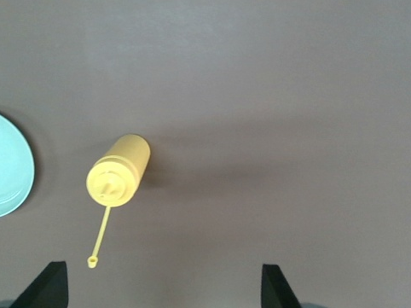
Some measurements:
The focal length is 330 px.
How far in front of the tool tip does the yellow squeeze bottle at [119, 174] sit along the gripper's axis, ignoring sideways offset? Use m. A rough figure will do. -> 0.25 m.
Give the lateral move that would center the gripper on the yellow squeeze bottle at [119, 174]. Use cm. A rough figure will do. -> Left: 7 cm.
